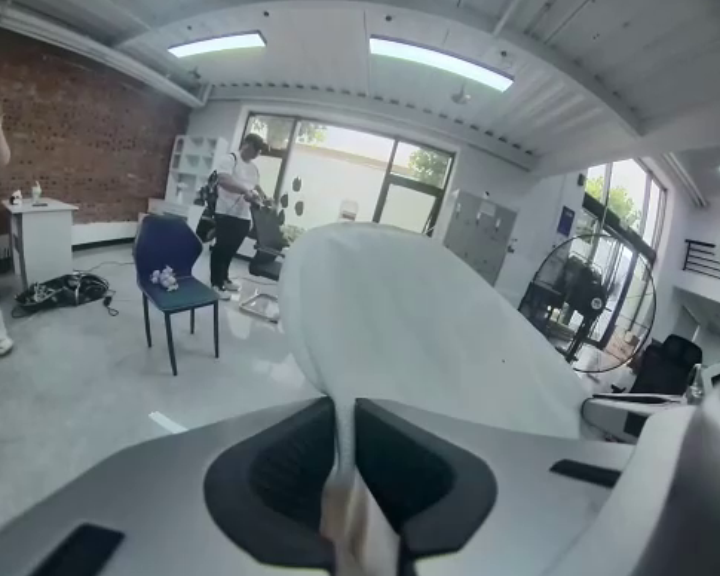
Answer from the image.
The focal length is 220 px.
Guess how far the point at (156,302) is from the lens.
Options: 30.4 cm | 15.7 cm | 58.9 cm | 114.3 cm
114.3 cm
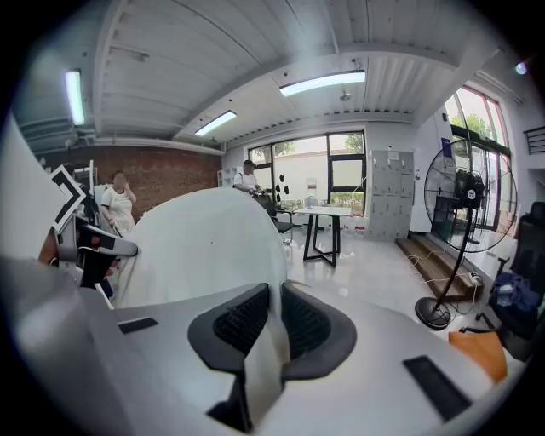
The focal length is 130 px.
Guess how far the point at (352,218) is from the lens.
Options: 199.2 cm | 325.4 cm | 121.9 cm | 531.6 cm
325.4 cm
